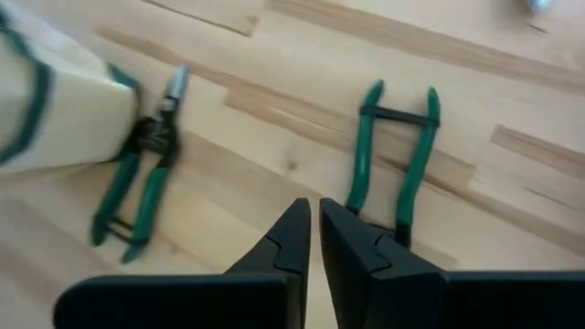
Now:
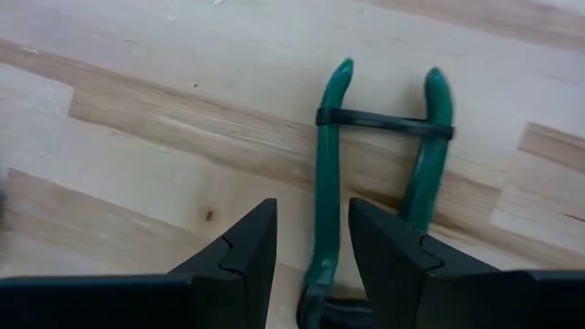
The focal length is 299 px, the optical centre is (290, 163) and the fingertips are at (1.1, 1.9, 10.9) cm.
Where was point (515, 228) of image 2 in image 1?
[485, 192]
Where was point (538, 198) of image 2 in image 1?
[502, 174]
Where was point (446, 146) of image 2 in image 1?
[436, 132]
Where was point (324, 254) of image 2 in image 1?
[357, 195]
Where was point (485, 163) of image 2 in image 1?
[466, 148]
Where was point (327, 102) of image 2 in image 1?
[365, 103]
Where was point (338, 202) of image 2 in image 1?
[369, 165]
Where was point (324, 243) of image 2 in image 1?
[357, 190]
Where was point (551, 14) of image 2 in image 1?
[514, 59]
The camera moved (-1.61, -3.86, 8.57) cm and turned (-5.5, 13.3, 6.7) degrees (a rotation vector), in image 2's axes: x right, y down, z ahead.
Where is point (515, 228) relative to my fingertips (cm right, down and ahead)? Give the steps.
Same point in image 1: (485, 192)
Lens distortion: small
With the camera's turn undone = (485, 192) rotated by (5.5, -13.3, -6.7) degrees = (398, 145)
Disparity in x = 398 - 515 = -117 px
Pixels from centre = 398 - 290 = 108 px
Depth = (focal length * move right - pixels from centre * move ahead) / disparity = (299 * (-1.61) - 108 * 8.57) / (-117) = (-481.39 - 925.56) / (-117) = -1406.95 / (-117) = 12.0 cm
Right of the camera = (x - centre x) * depth / focal length = (515 - 290) * 12.0 / 299 = 9.0 cm
Down from the camera = (y - centre y) * depth / focal length = (228 - 163) * 12.0 / 299 = 2.6 cm
Offset = (right, down, depth) - fingertips = (9.0, 2.6, 12.0) - (1.1, 1.9, 10.9) = (7.9, 0.7, 1.1) cm
Between the fingers? no
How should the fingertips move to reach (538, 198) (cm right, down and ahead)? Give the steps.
Same point in image 1: (502, 174)
Lens distortion: small
With the camera's turn undone = (502, 174) rotated by (5.5, -13.3, -6.7) degrees = (410, 127)
Disparity in x = 410 - 538 = -128 px
Pixels from centre = 410 - 290 = 120 px
Depth = (focal length * move right - pixels from centre * move ahead) / disparity = (299 * (-1.61) - 120 * 8.57) / (-128) = (-481.39 - 1028.4) / (-128) = -1509.79 / (-128) = 11.8 cm
Right of the camera = (x - centre x) * depth / focal length = (538 - 290) * 11.8 / 299 = 9.8 cm
Down from the camera = (y - centre y) * depth / focal length = (198 - 163) * 11.8 / 299 = 1.4 cm
Offset = (right, down, depth) - fingertips = (9.8, 1.4, 11.8) - (1.1, 1.9, 10.9) = (8.7, -0.5, 0.9) cm
Between the fingers? no
